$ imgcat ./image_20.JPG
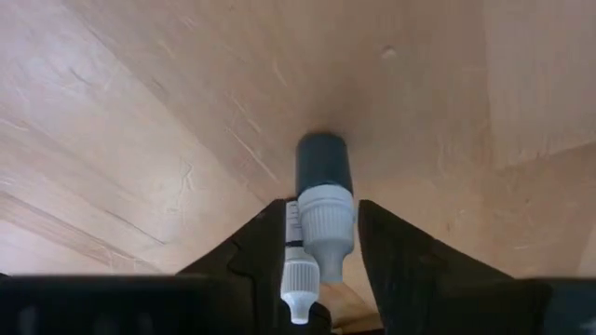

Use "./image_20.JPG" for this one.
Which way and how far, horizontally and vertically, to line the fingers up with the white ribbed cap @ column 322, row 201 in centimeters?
left: 0.3 cm; up: 1.3 cm
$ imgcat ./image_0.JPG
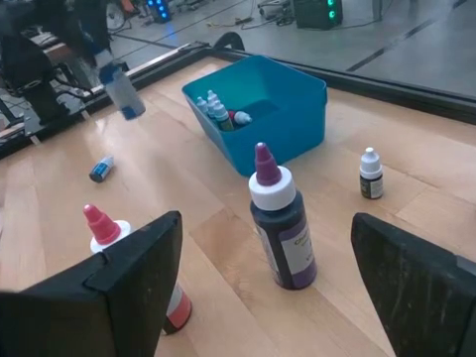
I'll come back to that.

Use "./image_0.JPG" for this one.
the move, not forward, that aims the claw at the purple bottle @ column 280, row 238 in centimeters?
right: 1.4 cm; down: 5.1 cm
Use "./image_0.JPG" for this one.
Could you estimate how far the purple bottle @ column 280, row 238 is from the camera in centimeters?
~20.2 cm
